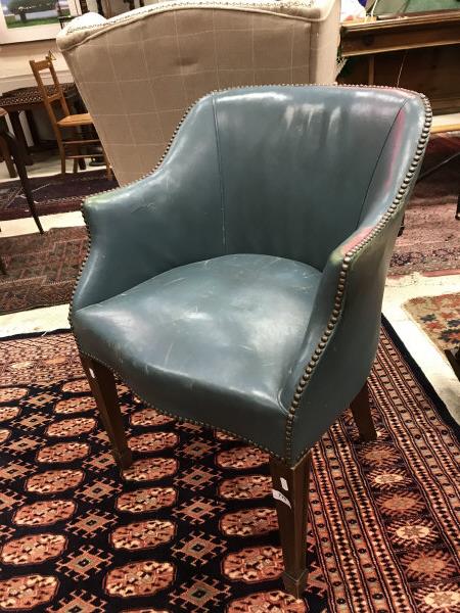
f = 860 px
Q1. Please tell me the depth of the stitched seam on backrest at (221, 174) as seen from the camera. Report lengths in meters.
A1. The stitched seam on backrest at (221, 174) appears at a camera distance of 1.81 meters.

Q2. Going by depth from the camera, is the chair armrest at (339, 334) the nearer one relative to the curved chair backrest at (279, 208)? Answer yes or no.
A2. yes

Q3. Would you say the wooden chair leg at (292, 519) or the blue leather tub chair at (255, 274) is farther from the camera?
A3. From the camera's viewpoint, the farther of the wooden chair leg at (292, 519) and the blue leather tub chair at (255, 274) is the blue leather tub chair.

